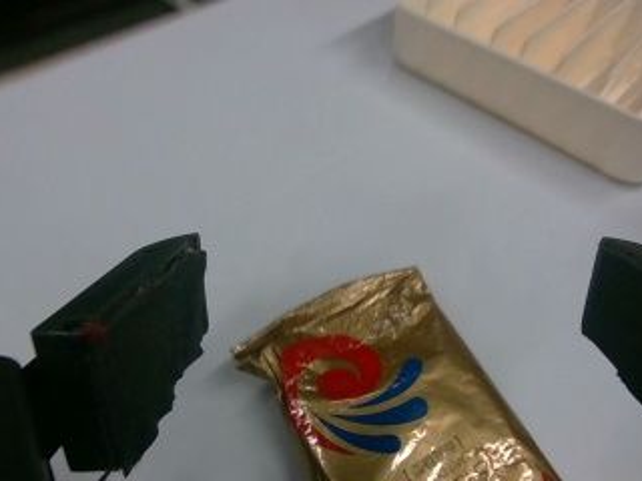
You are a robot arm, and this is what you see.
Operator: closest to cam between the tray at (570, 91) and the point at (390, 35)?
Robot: the tray at (570, 91)
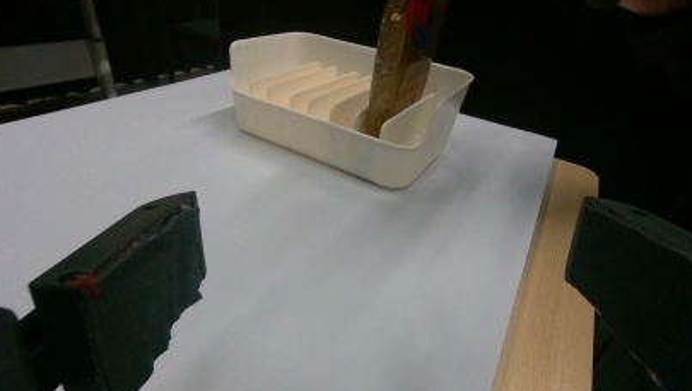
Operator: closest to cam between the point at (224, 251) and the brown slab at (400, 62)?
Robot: the point at (224, 251)
